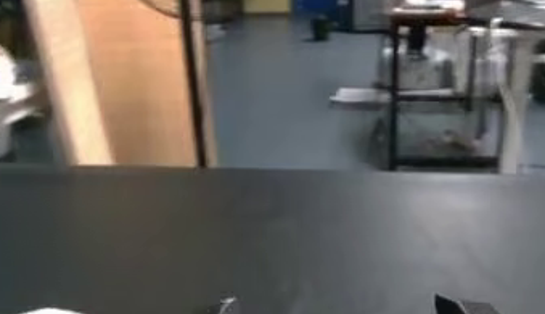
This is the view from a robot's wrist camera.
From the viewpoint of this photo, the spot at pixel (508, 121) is 5 feet away.
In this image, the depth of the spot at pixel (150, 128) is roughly 7 feet.
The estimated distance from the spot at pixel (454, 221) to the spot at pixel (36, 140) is 10 feet.
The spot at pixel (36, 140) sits 11 feet from the camera.
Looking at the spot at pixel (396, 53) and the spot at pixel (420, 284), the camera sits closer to the spot at pixel (420, 284).
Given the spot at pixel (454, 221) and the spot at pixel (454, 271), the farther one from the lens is the spot at pixel (454, 221).
